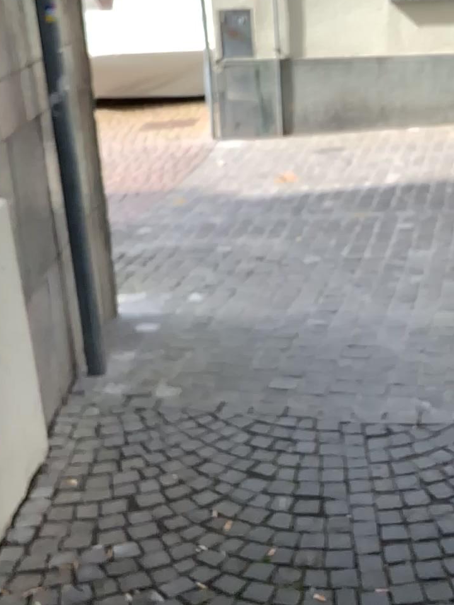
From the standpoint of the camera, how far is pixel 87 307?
4277 mm

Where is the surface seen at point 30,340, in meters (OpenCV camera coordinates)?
(-0.66, 0.13, 3.50)

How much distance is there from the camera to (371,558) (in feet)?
9.06

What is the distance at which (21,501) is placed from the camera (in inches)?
125

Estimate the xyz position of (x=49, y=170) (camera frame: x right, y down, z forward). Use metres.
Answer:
(-0.65, -0.49, 3.82)

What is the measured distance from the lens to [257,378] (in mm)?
3995

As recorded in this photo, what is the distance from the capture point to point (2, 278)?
10.3ft

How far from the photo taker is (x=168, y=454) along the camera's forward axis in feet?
11.2

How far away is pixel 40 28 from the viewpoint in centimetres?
368

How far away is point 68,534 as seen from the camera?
2965 mm

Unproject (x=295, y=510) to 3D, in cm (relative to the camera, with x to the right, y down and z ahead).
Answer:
(20, 62, 303)

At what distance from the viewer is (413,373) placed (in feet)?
12.9
